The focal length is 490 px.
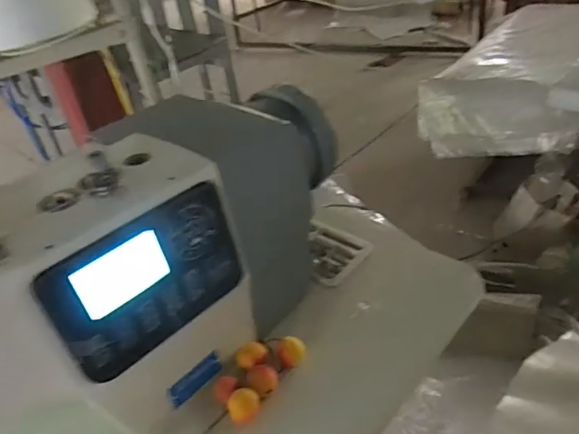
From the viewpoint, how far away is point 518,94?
1367 mm

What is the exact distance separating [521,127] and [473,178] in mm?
329

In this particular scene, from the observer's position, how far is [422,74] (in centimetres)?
212.1

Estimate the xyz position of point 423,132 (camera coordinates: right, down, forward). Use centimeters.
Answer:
(43.7, -27.6, 160.4)

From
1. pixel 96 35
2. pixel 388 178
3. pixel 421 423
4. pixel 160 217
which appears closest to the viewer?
pixel 160 217

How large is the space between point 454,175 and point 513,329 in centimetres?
88.9

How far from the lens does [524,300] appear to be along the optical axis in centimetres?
104.0

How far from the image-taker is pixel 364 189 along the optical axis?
6.753 feet

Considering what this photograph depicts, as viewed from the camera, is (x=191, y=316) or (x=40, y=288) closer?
(x=40, y=288)

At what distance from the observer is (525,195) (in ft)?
4.501

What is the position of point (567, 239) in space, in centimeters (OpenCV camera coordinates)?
(78.7, 6.4, 138.9)

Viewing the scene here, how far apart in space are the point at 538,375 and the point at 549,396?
0.115 ft

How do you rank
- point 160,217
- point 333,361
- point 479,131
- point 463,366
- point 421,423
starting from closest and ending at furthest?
point 160,217
point 333,361
point 421,423
point 463,366
point 479,131

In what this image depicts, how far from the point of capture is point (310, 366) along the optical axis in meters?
0.489

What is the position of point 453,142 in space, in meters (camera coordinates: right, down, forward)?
(0.517, -0.234, 1.547)

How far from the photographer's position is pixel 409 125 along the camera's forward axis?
189.9cm

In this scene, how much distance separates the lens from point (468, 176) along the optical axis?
1.717 m

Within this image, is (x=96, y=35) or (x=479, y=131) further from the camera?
(x=479, y=131)

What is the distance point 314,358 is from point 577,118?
93.6cm

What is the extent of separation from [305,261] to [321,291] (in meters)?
0.041

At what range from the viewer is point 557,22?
1.776m

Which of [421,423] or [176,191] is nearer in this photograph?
[176,191]

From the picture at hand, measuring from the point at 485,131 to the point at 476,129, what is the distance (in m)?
0.033
